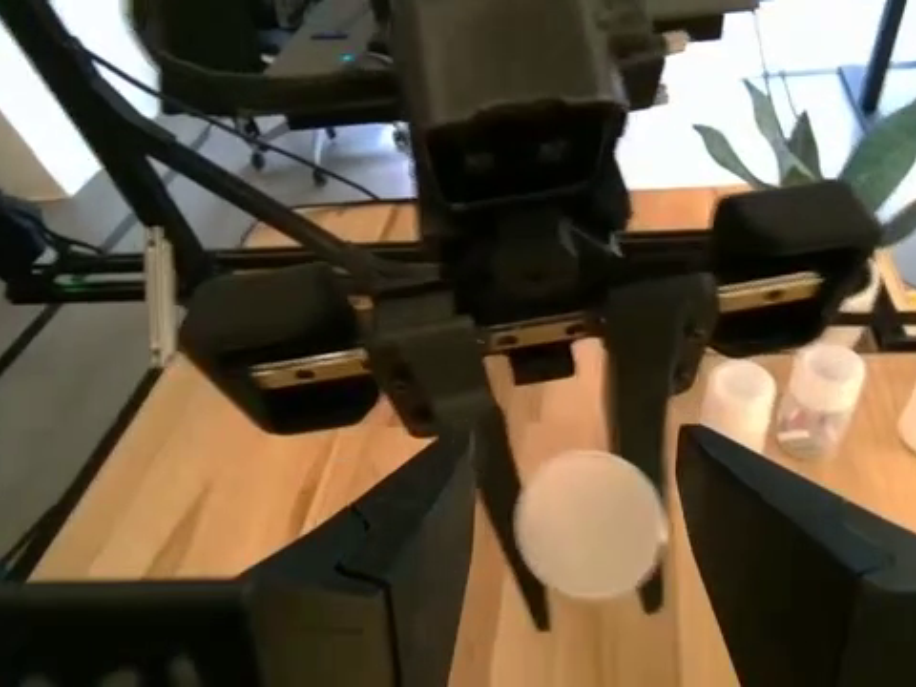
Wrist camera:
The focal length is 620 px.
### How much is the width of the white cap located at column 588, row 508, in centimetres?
2.6

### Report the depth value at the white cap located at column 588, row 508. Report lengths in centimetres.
10.6

